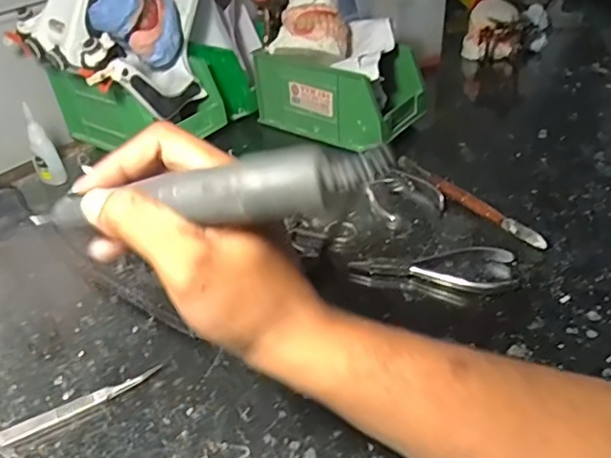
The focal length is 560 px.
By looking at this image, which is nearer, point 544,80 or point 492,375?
point 492,375

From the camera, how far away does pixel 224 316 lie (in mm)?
250

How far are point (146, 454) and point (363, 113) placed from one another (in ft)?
1.27

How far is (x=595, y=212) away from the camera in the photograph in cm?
49.6

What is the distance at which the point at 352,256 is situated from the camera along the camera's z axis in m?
0.47

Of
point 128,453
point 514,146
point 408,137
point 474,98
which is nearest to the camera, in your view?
point 128,453

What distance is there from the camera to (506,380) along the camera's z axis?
0.26 m

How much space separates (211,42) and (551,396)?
58.2 cm

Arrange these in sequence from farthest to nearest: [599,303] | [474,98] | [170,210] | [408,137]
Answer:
1. [474,98]
2. [408,137]
3. [599,303]
4. [170,210]

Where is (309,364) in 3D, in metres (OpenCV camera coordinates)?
(0.002, 0.062, 0.260)

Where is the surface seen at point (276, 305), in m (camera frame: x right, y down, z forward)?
(-0.013, 0.035, 0.256)

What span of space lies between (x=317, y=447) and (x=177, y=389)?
0.10 m

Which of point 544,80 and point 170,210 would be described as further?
point 544,80

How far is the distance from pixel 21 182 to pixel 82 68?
0.17 m

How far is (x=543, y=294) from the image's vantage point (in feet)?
1.38

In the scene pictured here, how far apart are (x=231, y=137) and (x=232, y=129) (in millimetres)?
13

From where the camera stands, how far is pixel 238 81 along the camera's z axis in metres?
0.65

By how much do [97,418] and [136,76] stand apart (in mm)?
307

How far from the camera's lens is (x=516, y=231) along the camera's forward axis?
47.7 cm

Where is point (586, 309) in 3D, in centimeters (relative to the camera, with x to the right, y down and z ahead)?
(20.2, 5.8, 40.6)

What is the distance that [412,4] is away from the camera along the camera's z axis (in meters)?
0.75

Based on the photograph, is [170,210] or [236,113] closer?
[170,210]

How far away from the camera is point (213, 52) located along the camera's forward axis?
644mm
